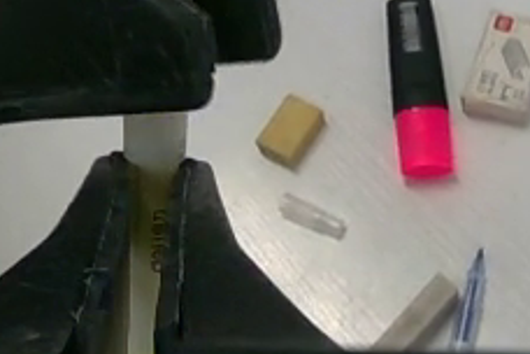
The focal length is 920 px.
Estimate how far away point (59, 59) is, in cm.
13.4
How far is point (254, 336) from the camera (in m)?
0.078
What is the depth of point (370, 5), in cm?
50.9
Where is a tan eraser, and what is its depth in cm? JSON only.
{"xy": [296, 124], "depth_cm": 47.1}
